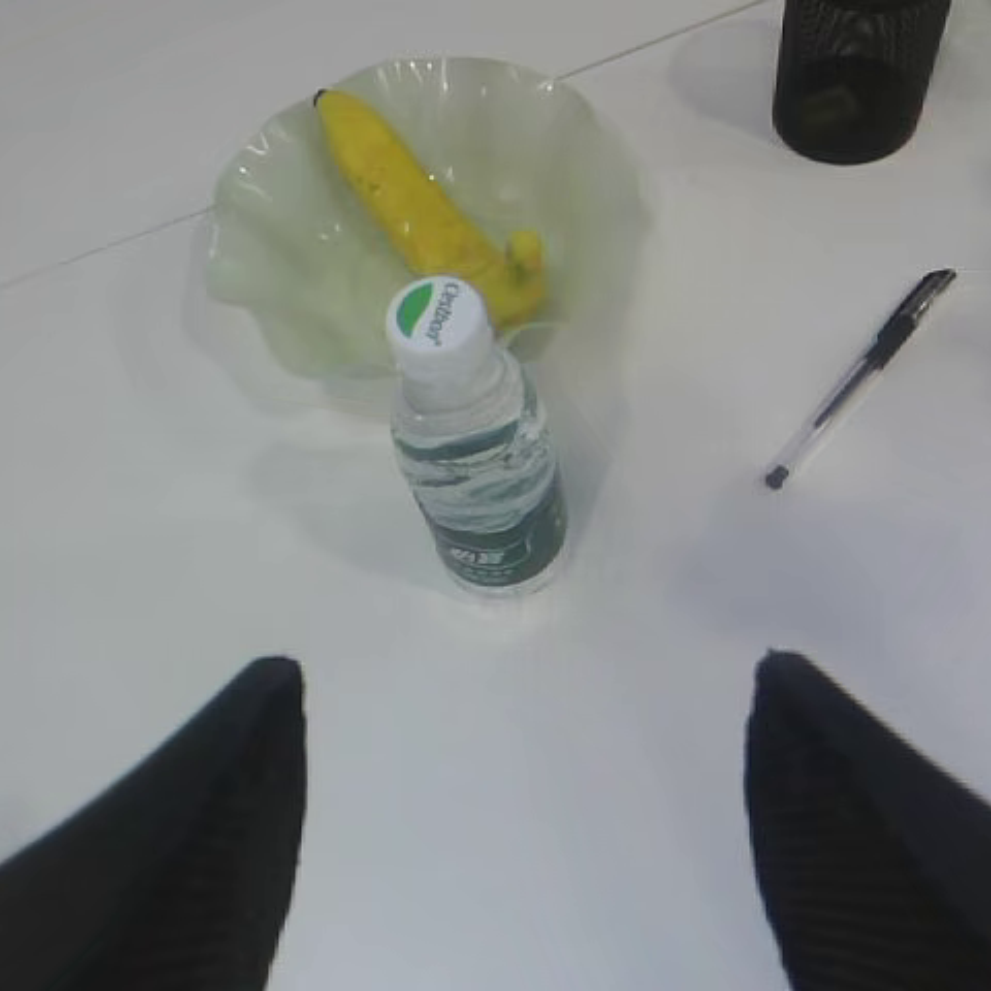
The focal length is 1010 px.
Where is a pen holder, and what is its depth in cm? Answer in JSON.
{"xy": [853, 85], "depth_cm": 51.7}
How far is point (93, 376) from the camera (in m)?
0.55
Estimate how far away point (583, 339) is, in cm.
52.5
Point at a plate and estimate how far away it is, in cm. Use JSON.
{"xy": [259, 248], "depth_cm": 53.3}
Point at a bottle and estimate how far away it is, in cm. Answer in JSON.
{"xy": [477, 465], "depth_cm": 35.5}
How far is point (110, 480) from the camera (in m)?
0.52
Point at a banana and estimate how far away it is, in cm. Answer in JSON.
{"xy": [397, 184], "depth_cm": 53.1}
